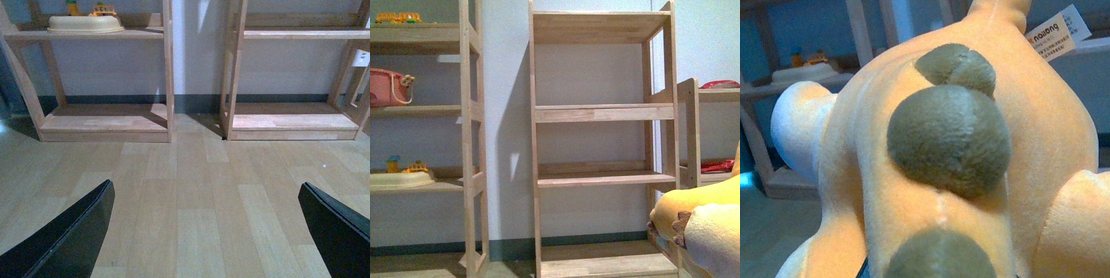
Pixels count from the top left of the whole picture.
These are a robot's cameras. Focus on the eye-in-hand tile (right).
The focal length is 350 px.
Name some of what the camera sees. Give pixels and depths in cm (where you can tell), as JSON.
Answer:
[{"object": "paper label", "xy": [1059, 35]}, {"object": "orange-yellow plush animal", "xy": [962, 170], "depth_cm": 6.1}]

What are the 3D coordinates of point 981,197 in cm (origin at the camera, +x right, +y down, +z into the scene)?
(1.0, 1.1, 6.6)

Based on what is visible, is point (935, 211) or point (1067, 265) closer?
point (935, 211)

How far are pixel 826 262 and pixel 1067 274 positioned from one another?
0.09m

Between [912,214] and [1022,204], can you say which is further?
[1022,204]

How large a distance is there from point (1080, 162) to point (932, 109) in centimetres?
9.9

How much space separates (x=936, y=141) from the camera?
0.201 ft

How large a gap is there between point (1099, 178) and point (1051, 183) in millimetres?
24

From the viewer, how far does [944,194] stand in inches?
2.51

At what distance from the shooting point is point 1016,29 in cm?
17.8

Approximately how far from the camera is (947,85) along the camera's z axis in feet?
0.22

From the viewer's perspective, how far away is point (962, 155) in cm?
6.1

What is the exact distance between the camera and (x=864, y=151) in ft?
0.24

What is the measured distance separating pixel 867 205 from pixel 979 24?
12.9 centimetres

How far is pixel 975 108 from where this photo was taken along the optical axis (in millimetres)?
64

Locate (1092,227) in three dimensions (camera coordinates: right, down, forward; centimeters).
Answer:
(5.7, 3.0, 12.6)

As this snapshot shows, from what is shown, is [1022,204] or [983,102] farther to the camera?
[1022,204]

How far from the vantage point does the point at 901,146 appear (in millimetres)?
65
